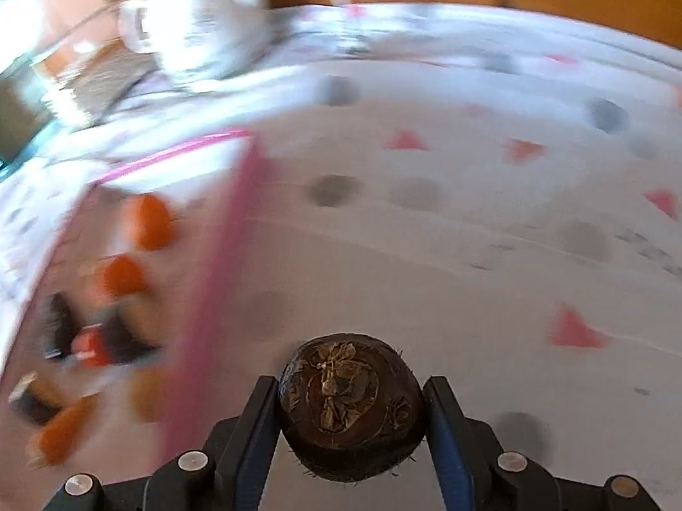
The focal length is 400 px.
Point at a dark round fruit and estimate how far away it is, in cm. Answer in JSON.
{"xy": [350, 407], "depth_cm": 9.7}
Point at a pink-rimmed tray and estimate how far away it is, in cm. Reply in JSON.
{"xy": [216, 294], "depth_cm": 20.6}
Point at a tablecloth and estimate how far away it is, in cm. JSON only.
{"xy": [553, 249], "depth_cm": 19.4}
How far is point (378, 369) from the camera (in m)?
0.103
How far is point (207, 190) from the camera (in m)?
0.285
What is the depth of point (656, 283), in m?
0.167
